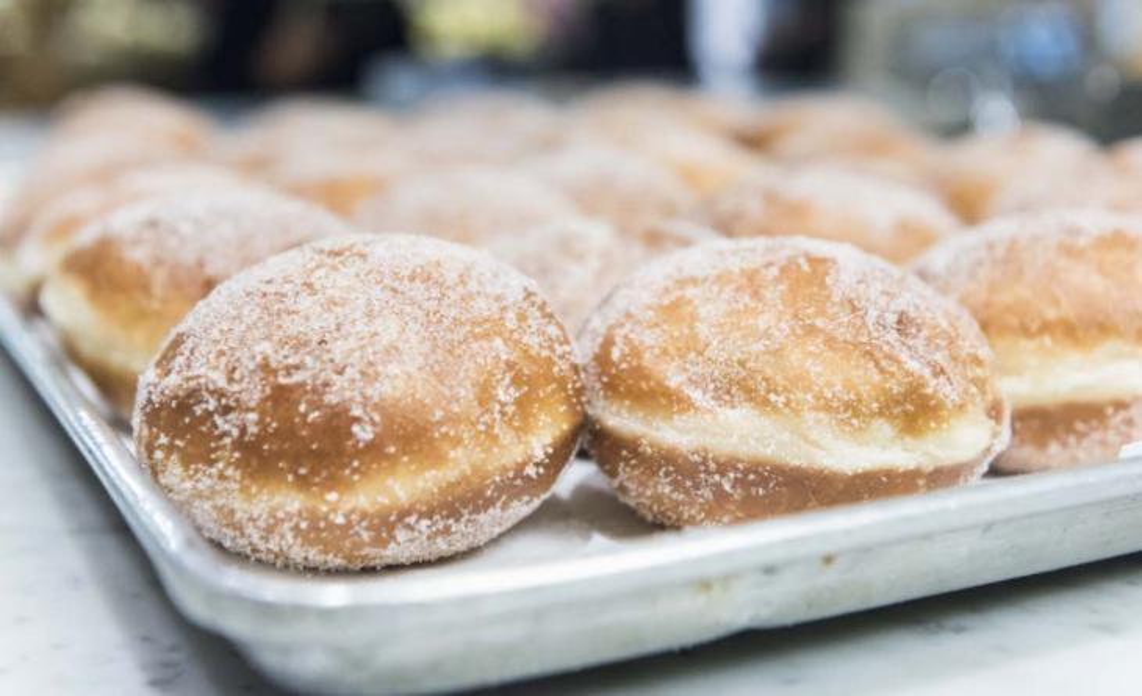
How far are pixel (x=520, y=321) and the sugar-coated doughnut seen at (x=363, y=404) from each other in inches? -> 1.8 in
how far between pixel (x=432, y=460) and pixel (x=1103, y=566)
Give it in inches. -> 5.8 in
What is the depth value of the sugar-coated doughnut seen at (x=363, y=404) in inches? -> 14.7 in
